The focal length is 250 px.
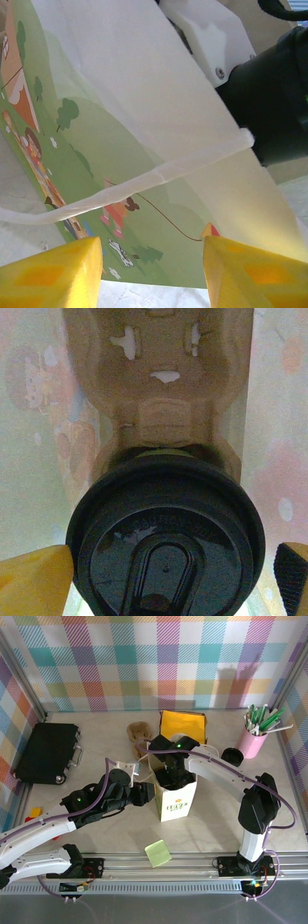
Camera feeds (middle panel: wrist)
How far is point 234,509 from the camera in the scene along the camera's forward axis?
3.80 inches

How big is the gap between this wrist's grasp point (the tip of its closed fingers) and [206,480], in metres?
0.03

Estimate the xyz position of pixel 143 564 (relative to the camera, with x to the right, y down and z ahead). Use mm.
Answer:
(-3, 36, 89)

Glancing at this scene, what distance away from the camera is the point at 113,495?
0.316 feet

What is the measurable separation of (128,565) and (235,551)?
38 millimetres

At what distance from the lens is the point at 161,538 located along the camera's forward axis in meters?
0.09

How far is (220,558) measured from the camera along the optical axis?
0.289ft

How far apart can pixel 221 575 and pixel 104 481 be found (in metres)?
0.06

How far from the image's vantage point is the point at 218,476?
9.6 centimetres

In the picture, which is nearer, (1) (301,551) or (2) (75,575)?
(1) (301,551)

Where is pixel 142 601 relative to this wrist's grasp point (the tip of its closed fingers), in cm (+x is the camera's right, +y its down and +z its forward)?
(-1.2, 1.7, 0.2)

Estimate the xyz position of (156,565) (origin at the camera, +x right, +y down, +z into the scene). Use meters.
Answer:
(0.001, 0.037, 0.089)

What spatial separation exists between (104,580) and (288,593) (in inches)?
2.54

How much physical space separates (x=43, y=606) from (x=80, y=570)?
17mm

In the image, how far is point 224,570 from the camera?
90 millimetres

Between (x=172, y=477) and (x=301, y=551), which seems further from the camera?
(x=172, y=477)

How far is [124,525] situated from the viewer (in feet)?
0.28

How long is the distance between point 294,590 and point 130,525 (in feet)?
0.19

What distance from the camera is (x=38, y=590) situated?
7.4 centimetres

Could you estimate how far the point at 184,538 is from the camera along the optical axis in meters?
0.09

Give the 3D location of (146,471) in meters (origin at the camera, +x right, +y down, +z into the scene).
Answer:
(-0.003, 0.004, 0.098)

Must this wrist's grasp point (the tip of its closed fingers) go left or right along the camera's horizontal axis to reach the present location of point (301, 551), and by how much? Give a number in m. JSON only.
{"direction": "right", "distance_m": 0.039}
